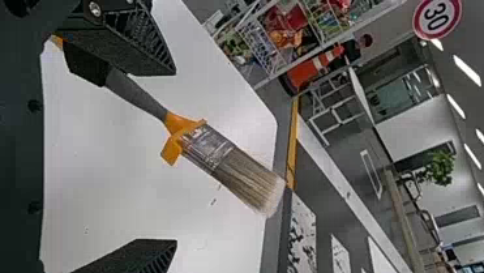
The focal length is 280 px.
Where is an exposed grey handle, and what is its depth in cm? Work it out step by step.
Location: (121, 85)
Edges: (109, 76), (164, 115)
Span in the image = √((164 - 109)² + (115 - 76)²) = 67 px
True span ≈ 5.3 cm
Depth = focal length × true span / span in the image = 280 × 5.3 / 67 = 22.1 cm
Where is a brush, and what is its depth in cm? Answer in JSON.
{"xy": [196, 141], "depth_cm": 22.5}
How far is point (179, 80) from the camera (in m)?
0.538
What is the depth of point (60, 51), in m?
0.354
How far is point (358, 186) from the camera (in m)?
4.714
